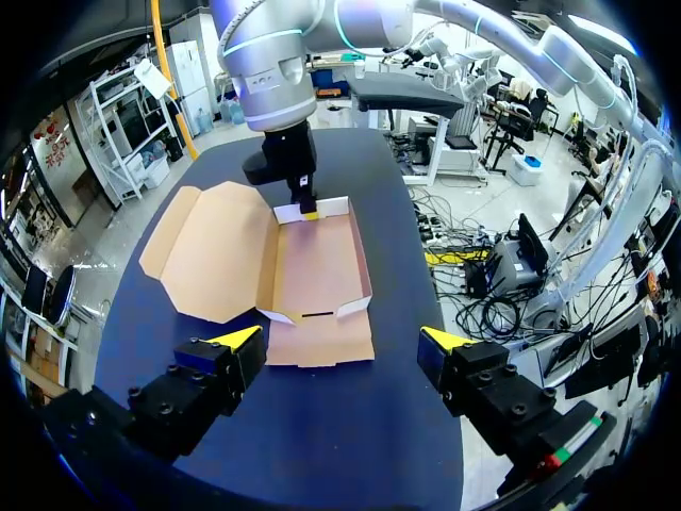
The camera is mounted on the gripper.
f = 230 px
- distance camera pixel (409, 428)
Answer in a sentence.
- Pixel (409, 428) appears at a camera distance of 7.9 inches.
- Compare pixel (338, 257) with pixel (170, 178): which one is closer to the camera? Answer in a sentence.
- In the comparison between pixel (338, 257) and pixel (170, 178), the closer to the camera is pixel (338, 257).
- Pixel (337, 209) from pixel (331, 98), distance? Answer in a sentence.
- The direct distance between pixel (337, 209) and pixel (331, 98) works out to 166.1 inches.
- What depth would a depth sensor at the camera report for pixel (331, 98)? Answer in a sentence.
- The estimated depth of pixel (331, 98) from the camera is 140.1 inches.
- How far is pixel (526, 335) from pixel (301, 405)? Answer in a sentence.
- The Euclidean distance from pixel (526, 335) to pixel (301, 405) measures 43.4 inches.
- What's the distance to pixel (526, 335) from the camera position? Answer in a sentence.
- The picture puts pixel (526, 335) at a depth of 29.8 inches.
